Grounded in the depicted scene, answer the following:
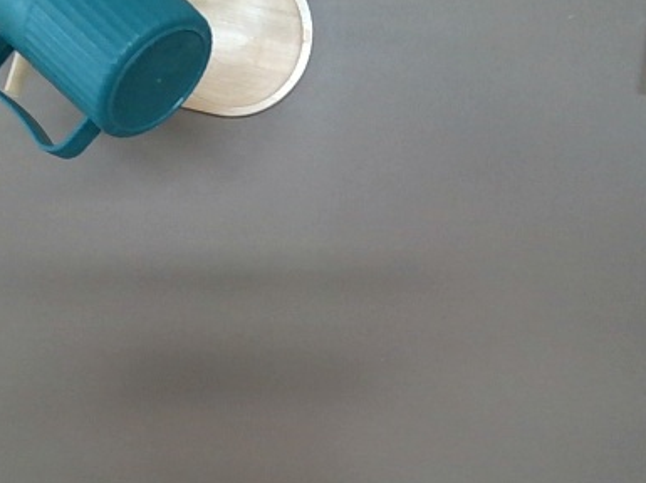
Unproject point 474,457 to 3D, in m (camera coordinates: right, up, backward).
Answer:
(0.152, -0.219, -0.659)

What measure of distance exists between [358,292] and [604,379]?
266 mm

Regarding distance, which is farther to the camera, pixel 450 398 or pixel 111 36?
pixel 450 398

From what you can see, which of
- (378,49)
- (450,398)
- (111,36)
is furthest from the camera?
(450,398)

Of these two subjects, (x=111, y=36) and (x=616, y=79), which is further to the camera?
(x=616, y=79)

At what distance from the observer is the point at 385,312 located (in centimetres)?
62.2

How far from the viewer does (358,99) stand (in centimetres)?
58.7

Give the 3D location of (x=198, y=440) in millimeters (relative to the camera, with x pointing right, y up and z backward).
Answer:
(-122, -196, -620)

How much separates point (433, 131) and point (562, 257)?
174 millimetres

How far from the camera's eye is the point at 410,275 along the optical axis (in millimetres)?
619

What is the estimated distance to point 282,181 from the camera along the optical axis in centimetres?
59.0

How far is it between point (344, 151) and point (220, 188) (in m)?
0.12

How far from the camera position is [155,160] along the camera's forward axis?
57.3 centimetres

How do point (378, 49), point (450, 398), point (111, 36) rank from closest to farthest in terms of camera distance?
point (111, 36), point (378, 49), point (450, 398)

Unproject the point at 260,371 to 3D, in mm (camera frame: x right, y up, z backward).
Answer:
(-60, -125, -616)

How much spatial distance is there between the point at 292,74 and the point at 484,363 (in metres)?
0.33

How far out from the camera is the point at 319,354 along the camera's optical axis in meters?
0.62

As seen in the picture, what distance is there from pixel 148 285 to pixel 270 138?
6.90 inches

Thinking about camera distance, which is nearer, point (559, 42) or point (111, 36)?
point (111, 36)

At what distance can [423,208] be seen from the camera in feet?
2.00

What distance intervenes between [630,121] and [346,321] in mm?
314

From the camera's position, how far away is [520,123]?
1.996 ft

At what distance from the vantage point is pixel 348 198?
600 mm
